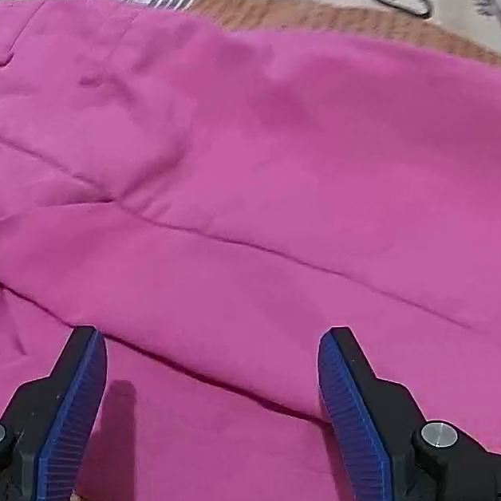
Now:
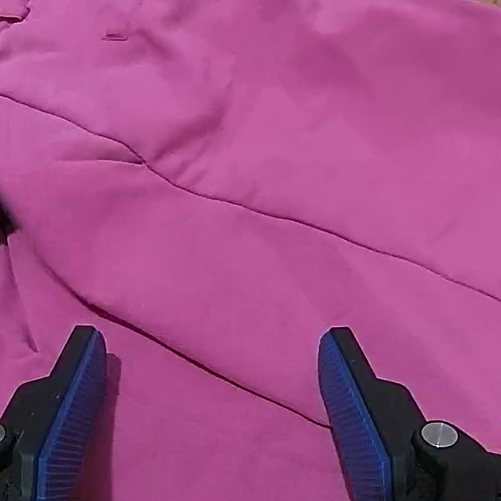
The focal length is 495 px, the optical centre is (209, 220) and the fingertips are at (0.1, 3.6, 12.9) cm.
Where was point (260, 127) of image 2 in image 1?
[218, 164]
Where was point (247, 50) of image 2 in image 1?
[207, 95]
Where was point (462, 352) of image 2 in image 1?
[390, 362]
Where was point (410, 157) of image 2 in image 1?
[348, 193]
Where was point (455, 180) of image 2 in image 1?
[388, 212]
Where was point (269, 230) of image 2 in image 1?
[224, 254]
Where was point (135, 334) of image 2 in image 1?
[117, 344]
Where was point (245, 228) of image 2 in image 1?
[203, 253]
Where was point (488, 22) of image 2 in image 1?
[425, 64]
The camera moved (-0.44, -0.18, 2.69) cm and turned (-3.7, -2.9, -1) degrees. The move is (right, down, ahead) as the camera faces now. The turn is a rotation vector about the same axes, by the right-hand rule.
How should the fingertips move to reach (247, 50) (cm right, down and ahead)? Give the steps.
Same point in image 1: (207, 95)
Lens distortion: too large to triangulate
Depth by eye ~ 19.3 cm
Right of the camera ~ 1.5 cm
Down from the camera ~ -6.9 cm
From the fingertips = (right, down, depth) - fingertips = (1.5, -6.9, 19.3) - (0.1, 3.6, 12.9) = (1.4, -10.5, 6.4) cm
Would closing now pinch that exact spot? no
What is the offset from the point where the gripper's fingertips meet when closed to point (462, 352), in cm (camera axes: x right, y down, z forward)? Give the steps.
Same point in image 1: (390, 362)
Lens distortion: too large to triangulate
Depth by eye ~ 12.0 cm
Right of the camera ~ 7.0 cm
Down from the camera ~ 3.6 cm
From the fingertips = (right, down, depth) - fingertips = (7.0, 3.6, 12.0) - (0.1, 3.6, 12.9) = (6.9, 0.0, -0.9) cm
Would closing now pinch that exact spot? no
